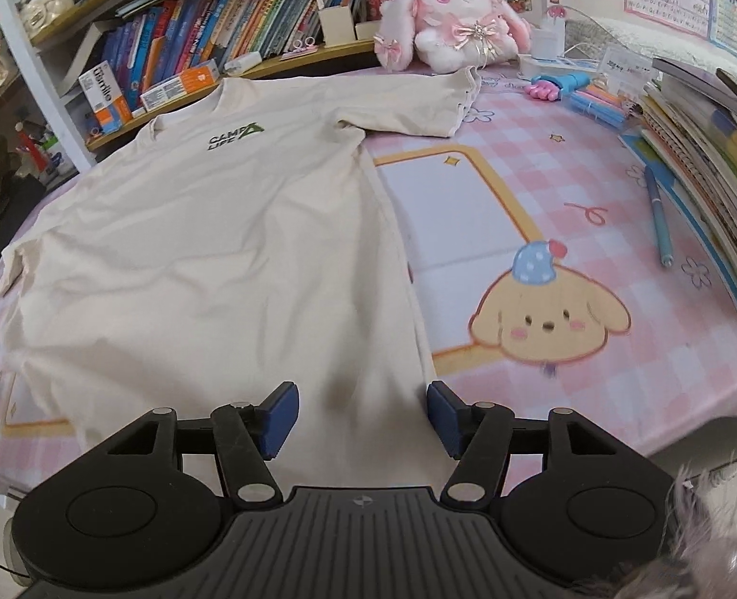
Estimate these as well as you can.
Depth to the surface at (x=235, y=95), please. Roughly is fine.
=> Approx. 46 centimeters
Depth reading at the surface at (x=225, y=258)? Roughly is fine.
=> Approx. 25 centimeters
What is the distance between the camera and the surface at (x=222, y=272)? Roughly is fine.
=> Approx. 24 centimeters
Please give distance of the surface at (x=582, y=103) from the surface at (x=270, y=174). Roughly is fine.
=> Approx. 36 centimeters
